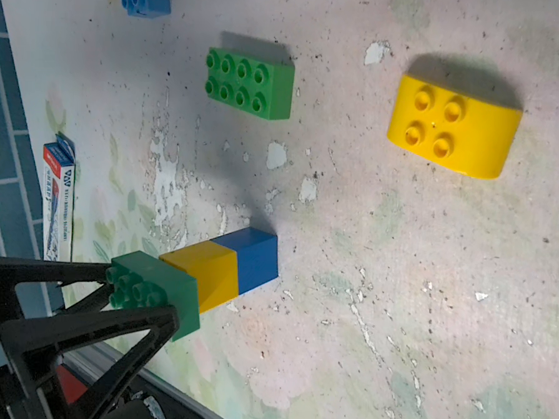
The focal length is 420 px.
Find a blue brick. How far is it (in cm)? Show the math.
Location: (253, 243)
Edges: (239, 229), (264, 282)
Span in the image = √((264 − 239)² + (282 − 229)²) = 59 px
Real span ≈ 4.1 cm
Distance from the camera = focal length × real span / span in the image = 420 × 4.1 / 59 = 29.2 cm
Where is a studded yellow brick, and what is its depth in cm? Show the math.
Location: (453, 129)
Edges: (393, 111), (509, 147)
Span in the image = √((509 − 393)² + (147 − 111)²) = 121 px
Real span ≈ 5.7 cm
Distance from the camera = focal length × real span / span in the image = 420 × 5.7 / 121 = 19.8 cm
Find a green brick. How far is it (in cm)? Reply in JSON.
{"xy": [249, 85], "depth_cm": 27.2}
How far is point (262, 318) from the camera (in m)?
0.35
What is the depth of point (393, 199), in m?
0.25
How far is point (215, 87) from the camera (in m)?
0.29
